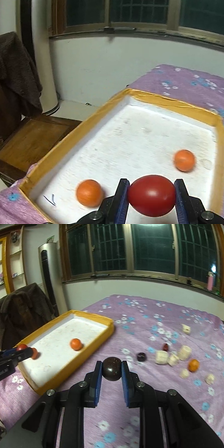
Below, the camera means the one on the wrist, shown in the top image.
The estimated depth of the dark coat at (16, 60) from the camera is 758 mm.
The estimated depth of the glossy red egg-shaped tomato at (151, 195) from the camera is 88 mm.
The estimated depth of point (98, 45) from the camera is 1527 mm.
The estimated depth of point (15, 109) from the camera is 832 mm.
